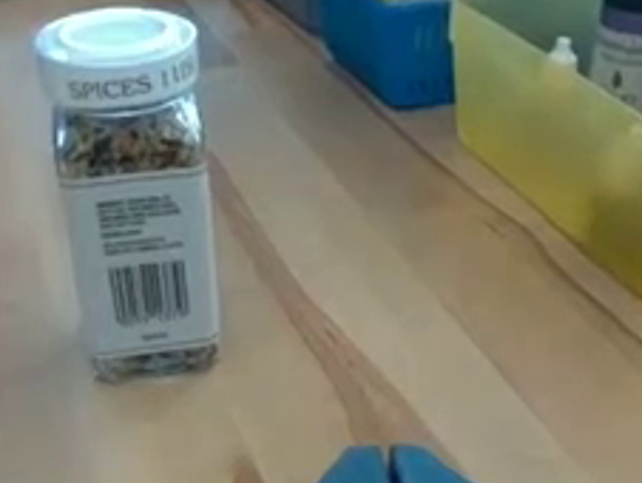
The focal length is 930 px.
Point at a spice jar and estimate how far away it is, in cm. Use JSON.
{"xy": [115, 55], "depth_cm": 24.2}
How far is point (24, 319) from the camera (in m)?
0.330
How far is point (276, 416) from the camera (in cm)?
29.1
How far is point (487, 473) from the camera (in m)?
0.272
